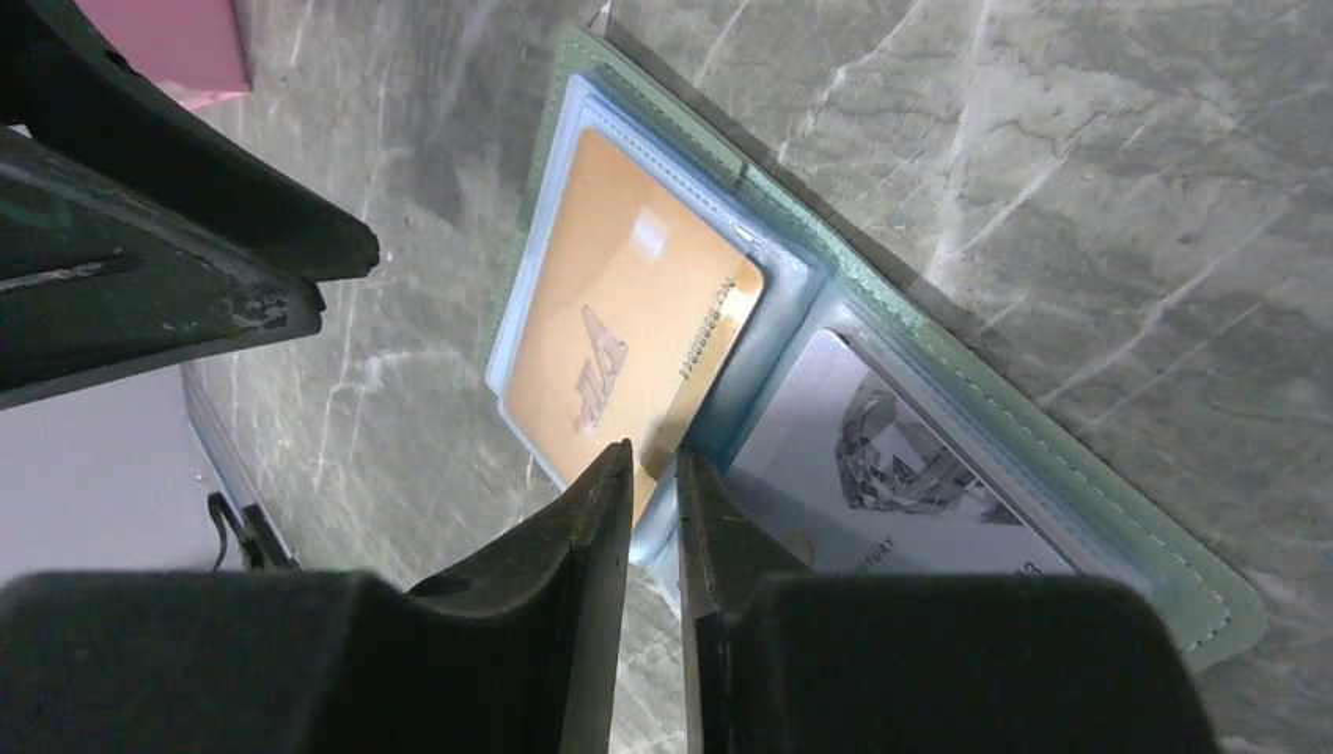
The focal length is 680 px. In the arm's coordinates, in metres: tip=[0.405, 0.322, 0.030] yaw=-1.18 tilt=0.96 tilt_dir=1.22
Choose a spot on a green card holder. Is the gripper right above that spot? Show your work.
Green card holder: at (1201, 596)
Where the gripper would land: (695, 443)
Offset right in the picture ~ 0.095 m
Offset up in the picture ~ 0.005 m, after correcting for the viewing angle (in raw pixels, the point is below the landing spot)
Picture right, in the arm's axes = (cos(yaw), sin(yaw)) = (cos(-1.18), sin(-1.18)) = (0.381, -0.925)
Picture up, in the arm's axes = (-sin(yaw), cos(yaw)) = (0.925, 0.381)
Move = offset right * picture right + offset up * picture up = 0.095 * (0.381, -0.925) + 0.005 * (0.925, 0.381) = (0.041, -0.086) m
New position = tip + move = (0.405, 0.322) + (0.041, -0.086) = (0.446, 0.236) m
Length of the move = sqrt(0.041**2 + (-0.086)**2) = 0.095 m
Lined up (within 0.02 m)? 0.095 >= 0.02, so no
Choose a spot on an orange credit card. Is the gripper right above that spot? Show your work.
Orange credit card: at (645, 297)
Where the gripper would land: (695, 443)
Offset right in the picture ~ -0.005 m
Offset up in the picture ~ 0.035 m
Picture right, in the arm's axes = (cos(yaw), sin(yaw)) = (cos(-1.18), sin(-1.18)) = (0.381, -0.925)
Picture up, in the arm's axes = (-sin(yaw), cos(yaw)) = (0.925, 0.381)
Move = offset right * picture right + offset up * picture up = -0.005 * (0.381, -0.925) + 0.035 * (0.925, 0.381) = (0.030, 0.018) m
New position = tip + move = (0.405, 0.322) + (0.030, 0.018) = (0.435, 0.340) m
Length of the move = sqrt(0.030**2 + 0.018**2) = 0.035 m
Lined up (within 0.02 m)? 0.035 >= 0.02, so no
